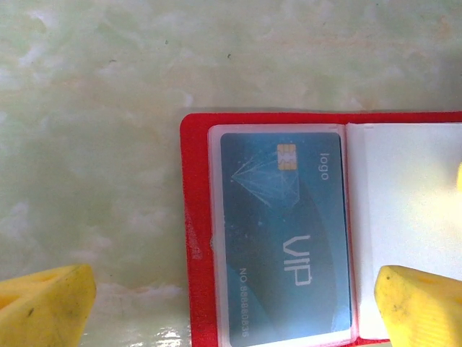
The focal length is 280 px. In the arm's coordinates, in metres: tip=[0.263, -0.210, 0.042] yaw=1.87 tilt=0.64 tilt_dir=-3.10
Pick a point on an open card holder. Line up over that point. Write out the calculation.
Open card holder: at (191, 217)
Going straight down, the gripper lands at: (224, 252)
Offset right in the picture ≈ -0.014 m
Offset up in the picture ≈ 0.014 m
Picture right, in the arm's axes = (cos(yaw), sin(yaw)) = (cos(1.87), sin(1.87)) = (-0.295, 0.956)
Picture up, in the arm's axes = (-sin(yaw), cos(yaw)) = (-0.956, -0.295)
Move = offset right × picture right + offset up × picture up = -0.014 × (-0.295, 0.956) + 0.014 × (-0.956, -0.295) = (-0.009, -0.018) m
Goal = tip + move = (0.263, -0.210) + (-0.009, -0.018) = (0.254, -0.228) m
Distance to move = √((-0.009)² + (-0.018)²) = 0.02012 m
Lined up before moving (within 0.02 m)? 0.02012 ≥ 0.02, so no
